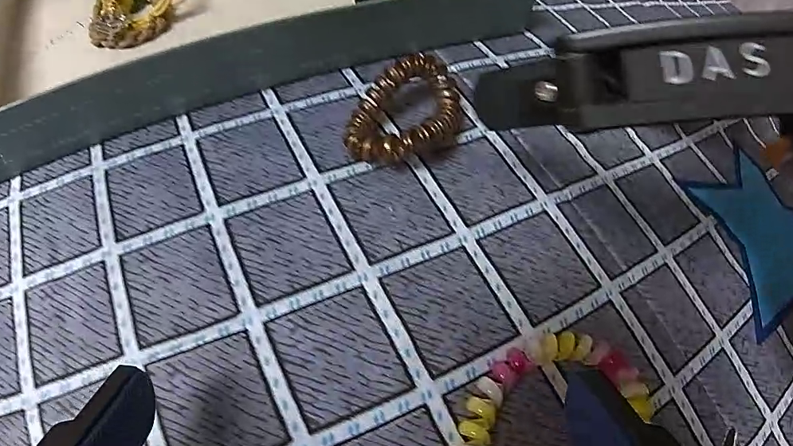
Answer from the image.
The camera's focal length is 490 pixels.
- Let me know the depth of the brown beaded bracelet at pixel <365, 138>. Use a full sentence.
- The picture puts the brown beaded bracelet at pixel <365, 138> at a depth of 18.5 cm.
